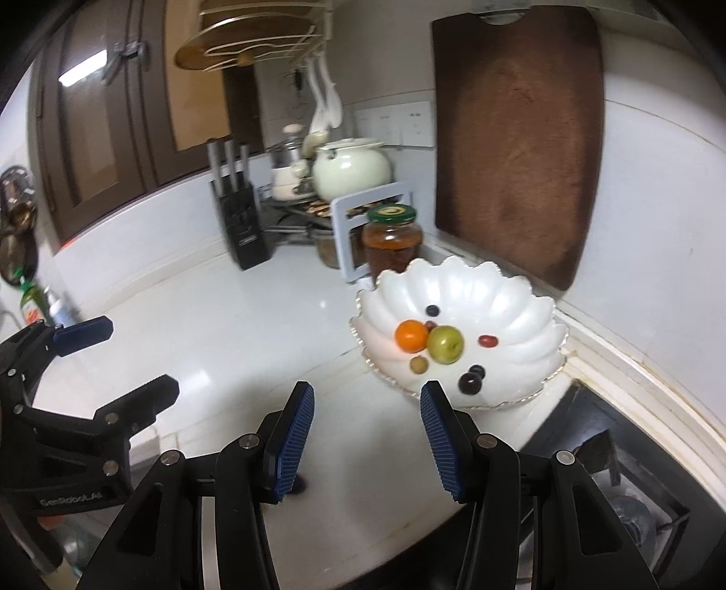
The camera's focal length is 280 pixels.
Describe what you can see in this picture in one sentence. Black gripper fingers with blue ridged pads reach over a white kitchen counter that holds a scalloped bowl of small fruits, a jar, a knife block and cookware, with a brown board against the wall and a stove at the lower right.
The green fruit at (446, 344) or the surface at (509, 329): which one is nearer the camera? the green fruit at (446, 344)
How far is the surface at (550, 220) from the surface at (509, 329)? 17.2 centimetres
The green fruit at (446, 344) and the surface at (336, 72): distance? 71.0 centimetres
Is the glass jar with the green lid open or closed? The jar is closed.
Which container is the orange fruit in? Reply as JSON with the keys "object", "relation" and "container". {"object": "orange fruit", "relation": "in", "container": "white scalloped bowl"}
